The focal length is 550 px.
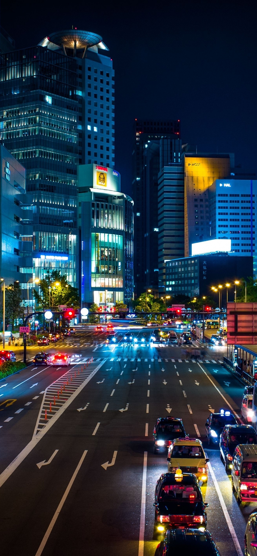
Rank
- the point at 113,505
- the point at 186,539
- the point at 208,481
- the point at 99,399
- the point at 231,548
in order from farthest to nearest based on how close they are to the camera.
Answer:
the point at 99,399 > the point at 208,481 > the point at 113,505 > the point at 231,548 > the point at 186,539

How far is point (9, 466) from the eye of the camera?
902 inches

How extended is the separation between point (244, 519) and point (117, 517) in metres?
4.01

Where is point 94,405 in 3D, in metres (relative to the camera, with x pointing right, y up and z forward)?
(-2.32, -8.73, 37.44)

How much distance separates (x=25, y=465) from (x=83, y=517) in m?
6.74

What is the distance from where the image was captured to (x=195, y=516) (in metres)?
15.0

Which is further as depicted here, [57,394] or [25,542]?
[57,394]

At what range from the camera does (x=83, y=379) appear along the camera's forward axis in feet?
165

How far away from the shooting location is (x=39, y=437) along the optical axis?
28.1m

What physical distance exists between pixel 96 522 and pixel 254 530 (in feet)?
18.1

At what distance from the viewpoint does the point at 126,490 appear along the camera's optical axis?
64.8 feet

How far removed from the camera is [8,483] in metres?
20.6

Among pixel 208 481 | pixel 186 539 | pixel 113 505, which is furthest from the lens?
pixel 208 481

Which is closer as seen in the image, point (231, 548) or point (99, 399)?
point (231, 548)

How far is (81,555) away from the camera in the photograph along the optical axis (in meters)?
14.4

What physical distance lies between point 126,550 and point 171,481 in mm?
2586

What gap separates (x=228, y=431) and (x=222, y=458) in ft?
4.86

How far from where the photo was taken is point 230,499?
19172 mm

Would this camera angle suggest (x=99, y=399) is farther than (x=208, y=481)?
Yes

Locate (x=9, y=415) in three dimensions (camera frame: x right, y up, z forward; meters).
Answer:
(-7.40, -8.59, 33.97)

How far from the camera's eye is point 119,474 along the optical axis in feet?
71.7

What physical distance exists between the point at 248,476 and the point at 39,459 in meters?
9.72

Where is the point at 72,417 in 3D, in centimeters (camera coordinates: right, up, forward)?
(-340, -850, 3328)
